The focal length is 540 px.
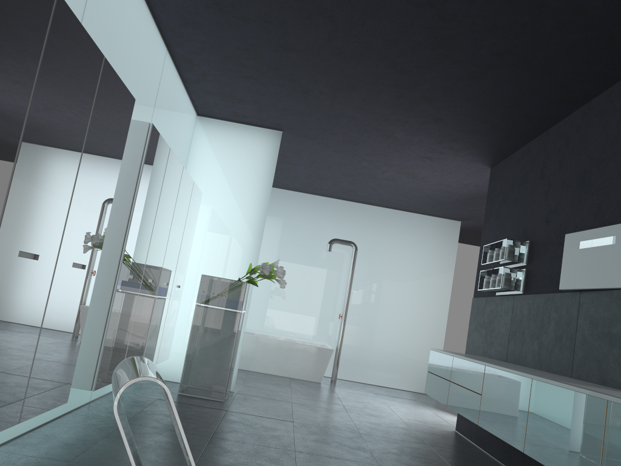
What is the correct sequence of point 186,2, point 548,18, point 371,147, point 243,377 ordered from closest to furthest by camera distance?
point 548,18 < point 186,2 < point 371,147 < point 243,377

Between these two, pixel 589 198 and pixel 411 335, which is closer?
pixel 589 198

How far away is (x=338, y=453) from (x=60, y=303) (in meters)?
3.00

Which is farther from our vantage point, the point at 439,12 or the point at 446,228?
the point at 446,228

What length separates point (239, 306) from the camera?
674 cm

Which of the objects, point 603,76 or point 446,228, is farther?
point 446,228

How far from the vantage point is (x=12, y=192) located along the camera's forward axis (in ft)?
8.30

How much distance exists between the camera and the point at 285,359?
10.1 m

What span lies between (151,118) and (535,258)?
4445mm

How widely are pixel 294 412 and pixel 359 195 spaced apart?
5429 mm

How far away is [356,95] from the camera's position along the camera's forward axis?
244 inches

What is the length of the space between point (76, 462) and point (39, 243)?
1.64m

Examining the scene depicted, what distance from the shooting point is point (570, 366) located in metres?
4.81

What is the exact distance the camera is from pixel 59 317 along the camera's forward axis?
3.32 m

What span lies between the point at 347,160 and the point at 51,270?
246 inches

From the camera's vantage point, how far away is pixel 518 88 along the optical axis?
5340 mm

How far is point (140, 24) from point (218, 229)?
3.26 meters

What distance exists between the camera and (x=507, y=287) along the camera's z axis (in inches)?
240

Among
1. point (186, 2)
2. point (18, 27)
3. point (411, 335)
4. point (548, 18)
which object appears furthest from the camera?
point (411, 335)

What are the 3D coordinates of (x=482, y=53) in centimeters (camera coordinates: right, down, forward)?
(154, -171, 482)

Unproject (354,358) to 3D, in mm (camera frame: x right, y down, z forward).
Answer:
(924, 2386, 11300)

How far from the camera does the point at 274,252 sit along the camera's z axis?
1149 cm

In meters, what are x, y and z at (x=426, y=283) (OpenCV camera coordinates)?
(2.50, 0.82, 11.56)
